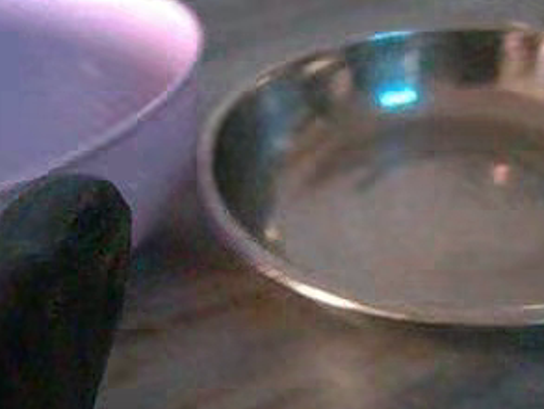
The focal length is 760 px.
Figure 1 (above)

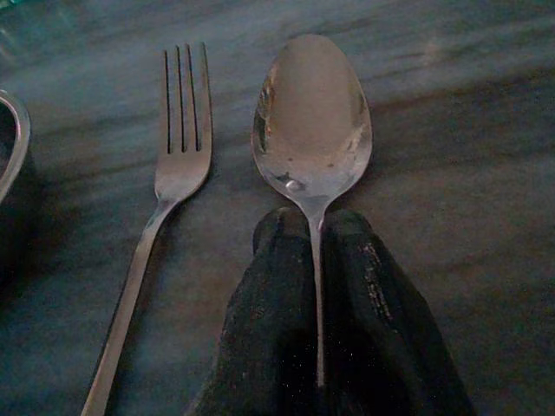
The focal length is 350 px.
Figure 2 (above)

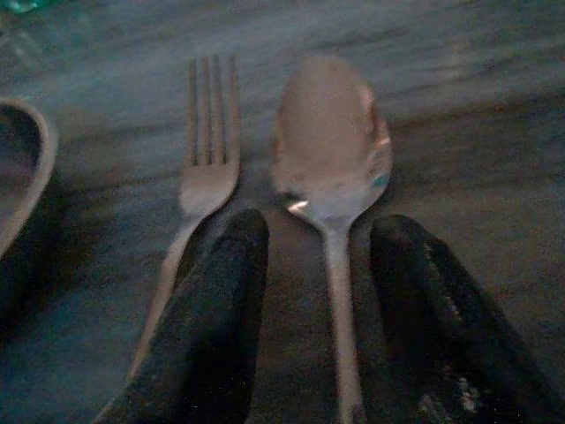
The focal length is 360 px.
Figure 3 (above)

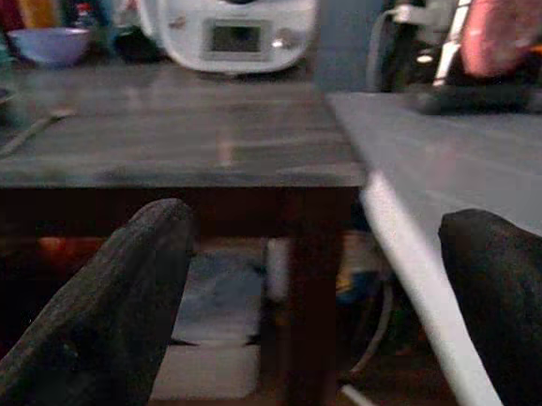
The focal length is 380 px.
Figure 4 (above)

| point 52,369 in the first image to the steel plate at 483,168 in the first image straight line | 19.0 cm |
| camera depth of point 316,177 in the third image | 12.1 cm |
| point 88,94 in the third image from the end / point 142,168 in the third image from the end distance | 8.8 cm |
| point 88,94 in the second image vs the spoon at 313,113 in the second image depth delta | 7.2 cm |
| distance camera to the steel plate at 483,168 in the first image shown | 24.2 cm |
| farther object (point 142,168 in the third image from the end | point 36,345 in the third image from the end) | Point 142,168 in the third image from the end |
